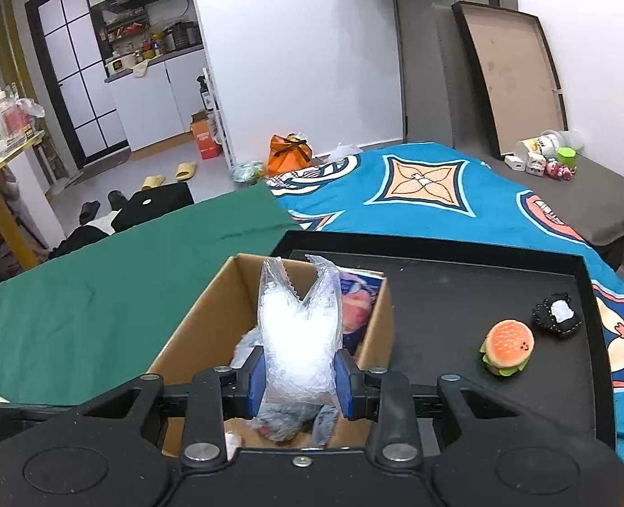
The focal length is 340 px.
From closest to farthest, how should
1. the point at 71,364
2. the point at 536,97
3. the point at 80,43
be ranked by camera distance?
the point at 71,364 < the point at 536,97 < the point at 80,43

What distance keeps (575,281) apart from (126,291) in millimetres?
628

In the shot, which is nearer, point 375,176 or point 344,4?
point 375,176

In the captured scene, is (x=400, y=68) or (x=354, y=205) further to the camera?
(x=400, y=68)

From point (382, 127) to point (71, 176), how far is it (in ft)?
9.096

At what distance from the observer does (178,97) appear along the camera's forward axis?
7.252ft

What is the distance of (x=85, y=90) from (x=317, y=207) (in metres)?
2.988

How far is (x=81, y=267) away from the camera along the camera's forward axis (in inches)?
20.86

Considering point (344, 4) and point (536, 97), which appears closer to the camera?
point (536, 97)

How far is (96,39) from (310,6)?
7.124 ft

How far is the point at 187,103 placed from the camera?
7.427 ft

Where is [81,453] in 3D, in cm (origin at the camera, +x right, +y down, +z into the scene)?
(-4.4, 3.7, 4.4)

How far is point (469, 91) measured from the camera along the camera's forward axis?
66.1cm

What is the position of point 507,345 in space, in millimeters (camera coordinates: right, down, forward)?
(178, 81, 259)

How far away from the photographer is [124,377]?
334 millimetres

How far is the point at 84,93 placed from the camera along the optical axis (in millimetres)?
2253

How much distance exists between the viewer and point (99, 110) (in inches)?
94.59

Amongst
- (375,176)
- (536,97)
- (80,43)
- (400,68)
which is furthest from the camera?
(80,43)

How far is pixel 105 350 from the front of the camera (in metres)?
0.371

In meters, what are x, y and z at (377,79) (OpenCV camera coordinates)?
(0.319, -0.851, 1.464)

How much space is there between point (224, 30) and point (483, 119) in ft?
3.559

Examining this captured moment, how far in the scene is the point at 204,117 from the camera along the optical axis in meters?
1.932

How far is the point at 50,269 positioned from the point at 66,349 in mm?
271
